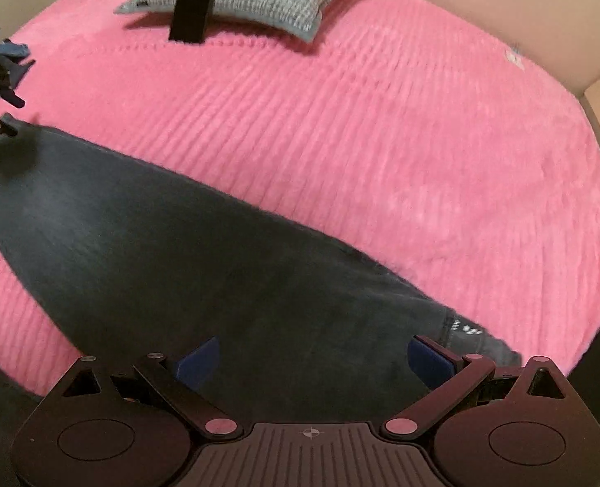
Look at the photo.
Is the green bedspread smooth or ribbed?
The bedspread is ribbed, but it is pink rather than green.
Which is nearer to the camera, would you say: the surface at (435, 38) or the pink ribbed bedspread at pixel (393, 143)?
the pink ribbed bedspread at pixel (393, 143)
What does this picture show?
A black gripper with two open jaws is over a dark piece of clothing spread on a pink ribbed cover, with part of a grey patterned item at the top.
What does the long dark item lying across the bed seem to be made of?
It seems to be made of a woven fabric, perhaps denim.
